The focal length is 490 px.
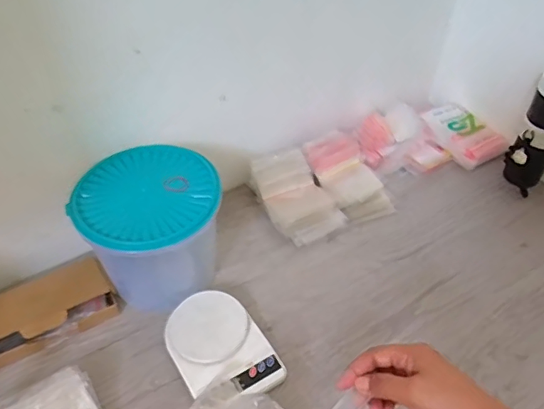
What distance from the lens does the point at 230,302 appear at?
0.75 metres

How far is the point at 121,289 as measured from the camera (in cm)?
76.6

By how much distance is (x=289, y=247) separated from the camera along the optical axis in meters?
0.85

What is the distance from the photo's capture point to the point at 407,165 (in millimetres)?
1003

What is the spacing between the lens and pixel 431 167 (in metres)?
1.00

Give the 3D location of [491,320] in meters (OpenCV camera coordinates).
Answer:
(0.351, 0.185, 0.783)

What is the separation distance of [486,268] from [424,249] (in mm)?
111

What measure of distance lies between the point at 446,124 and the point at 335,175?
30.8cm

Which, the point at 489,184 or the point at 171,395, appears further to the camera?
the point at 489,184

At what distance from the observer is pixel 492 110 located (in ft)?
3.46

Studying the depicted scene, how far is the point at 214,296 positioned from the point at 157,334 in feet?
0.36

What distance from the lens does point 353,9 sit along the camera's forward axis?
101.2cm

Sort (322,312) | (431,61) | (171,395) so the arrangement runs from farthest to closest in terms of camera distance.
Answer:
1. (431,61)
2. (322,312)
3. (171,395)

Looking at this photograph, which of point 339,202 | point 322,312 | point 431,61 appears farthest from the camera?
point 431,61

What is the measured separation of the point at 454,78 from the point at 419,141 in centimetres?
15.5

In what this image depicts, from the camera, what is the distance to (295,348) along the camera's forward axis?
744mm

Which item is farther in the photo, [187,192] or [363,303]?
[363,303]

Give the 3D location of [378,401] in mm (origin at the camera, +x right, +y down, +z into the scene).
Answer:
(96, 177, 441)

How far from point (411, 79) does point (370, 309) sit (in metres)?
0.54

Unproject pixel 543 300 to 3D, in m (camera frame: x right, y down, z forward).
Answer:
(0.452, 0.159, 0.815)

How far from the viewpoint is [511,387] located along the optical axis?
2.336 feet

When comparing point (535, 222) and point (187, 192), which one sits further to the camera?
point (535, 222)

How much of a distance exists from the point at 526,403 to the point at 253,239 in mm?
487
